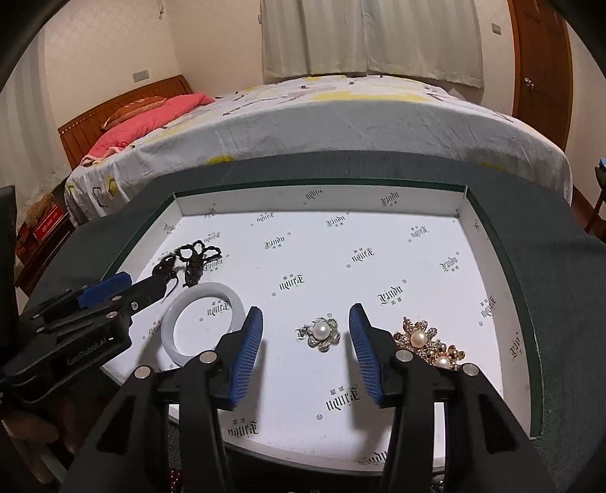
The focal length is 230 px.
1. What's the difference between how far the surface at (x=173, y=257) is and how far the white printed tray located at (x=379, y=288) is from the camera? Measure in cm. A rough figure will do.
4 cm.
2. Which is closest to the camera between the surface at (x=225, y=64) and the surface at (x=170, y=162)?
The surface at (x=170, y=162).
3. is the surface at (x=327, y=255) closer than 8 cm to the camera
No.
